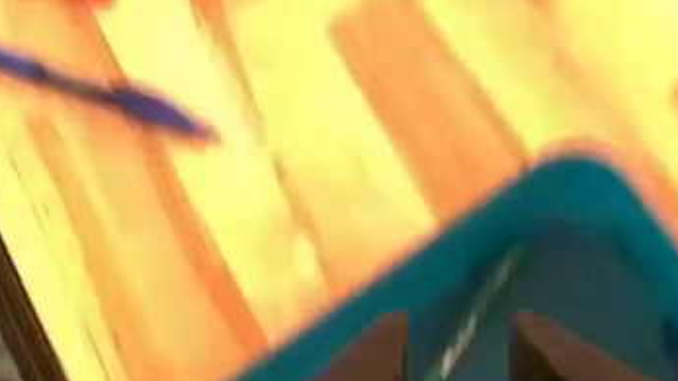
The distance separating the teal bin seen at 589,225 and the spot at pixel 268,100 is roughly 5.6 inches.
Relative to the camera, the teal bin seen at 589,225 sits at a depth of 9.1 inches.
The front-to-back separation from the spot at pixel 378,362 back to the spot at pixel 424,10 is 7.1 inches.
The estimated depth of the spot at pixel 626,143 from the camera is 9.2 inches.
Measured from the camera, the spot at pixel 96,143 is 12.0 inches away.
